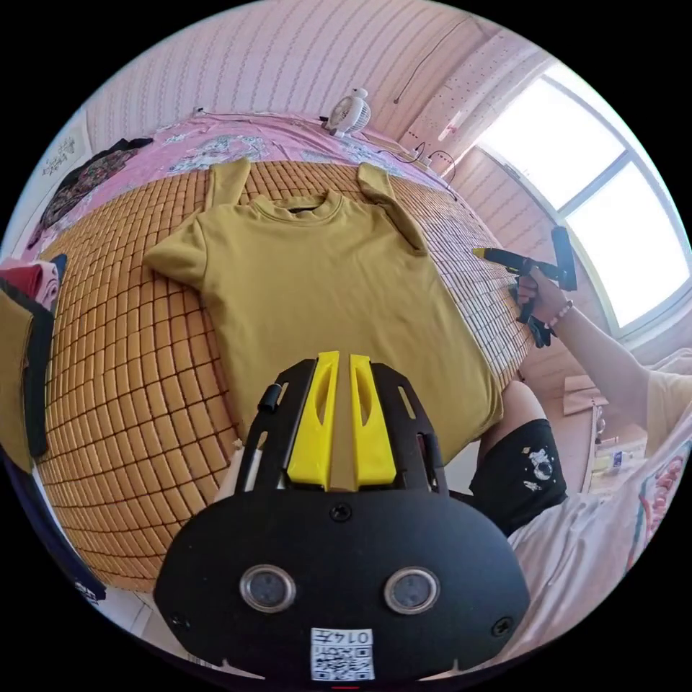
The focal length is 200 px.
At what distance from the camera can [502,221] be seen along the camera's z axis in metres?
1.036

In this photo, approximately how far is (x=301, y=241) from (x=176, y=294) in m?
0.213

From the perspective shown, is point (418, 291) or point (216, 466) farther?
point (418, 291)

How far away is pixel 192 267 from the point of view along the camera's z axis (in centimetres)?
20.7

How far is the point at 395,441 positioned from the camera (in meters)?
0.071

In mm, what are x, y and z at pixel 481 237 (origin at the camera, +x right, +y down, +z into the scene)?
(572, -501, 690)

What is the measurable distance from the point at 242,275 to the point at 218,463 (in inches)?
9.21

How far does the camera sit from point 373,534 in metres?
0.040

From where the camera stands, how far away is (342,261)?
1.058ft

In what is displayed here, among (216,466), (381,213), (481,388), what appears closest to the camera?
(216,466)

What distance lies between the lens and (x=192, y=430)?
6.71 inches

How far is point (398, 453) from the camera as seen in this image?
2.61 inches

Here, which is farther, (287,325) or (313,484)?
(287,325)

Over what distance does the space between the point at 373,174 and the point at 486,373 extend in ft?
2.345

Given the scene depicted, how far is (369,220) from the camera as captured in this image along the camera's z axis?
0.396 meters

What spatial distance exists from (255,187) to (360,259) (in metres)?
0.300

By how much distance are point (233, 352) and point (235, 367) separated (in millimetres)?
18

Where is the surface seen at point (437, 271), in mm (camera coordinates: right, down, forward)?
(195, -179, 404)

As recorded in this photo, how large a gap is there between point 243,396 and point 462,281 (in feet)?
1.748

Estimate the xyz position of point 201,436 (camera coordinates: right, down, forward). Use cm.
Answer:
(-16.1, 9.1, 17.3)

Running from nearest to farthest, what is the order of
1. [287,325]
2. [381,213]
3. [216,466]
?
1. [216,466]
2. [287,325]
3. [381,213]

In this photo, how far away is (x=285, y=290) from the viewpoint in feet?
0.858
